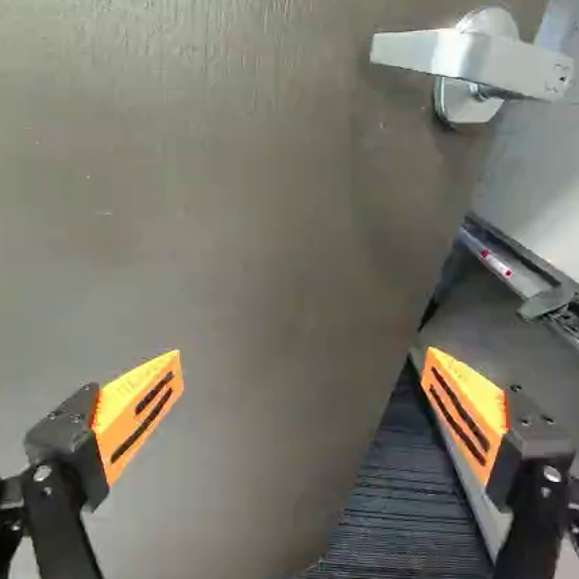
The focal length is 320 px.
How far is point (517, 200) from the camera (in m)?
0.835
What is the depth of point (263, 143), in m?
0.205
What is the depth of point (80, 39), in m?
0.141
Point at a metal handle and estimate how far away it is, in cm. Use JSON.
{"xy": [483, 65], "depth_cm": 17.6}
